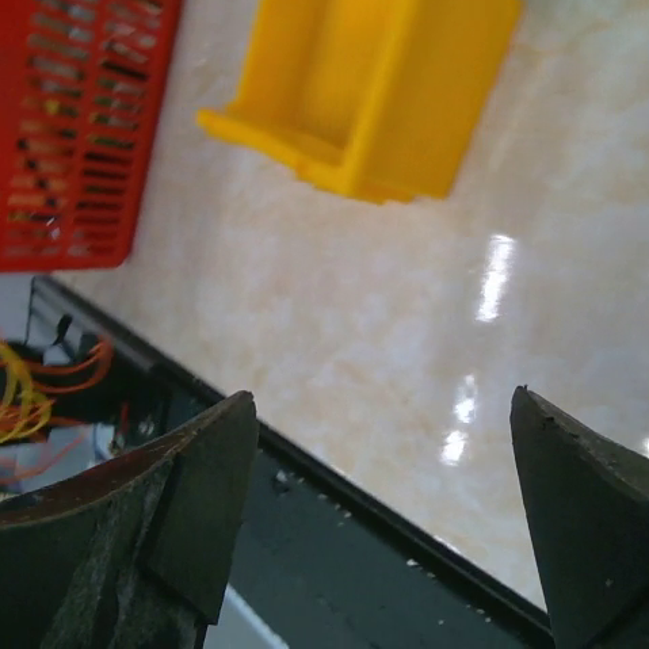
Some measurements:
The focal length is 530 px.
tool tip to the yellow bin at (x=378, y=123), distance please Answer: 12.2 cm
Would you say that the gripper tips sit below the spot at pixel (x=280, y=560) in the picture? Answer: no
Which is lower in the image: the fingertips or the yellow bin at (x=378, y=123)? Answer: the fingertips
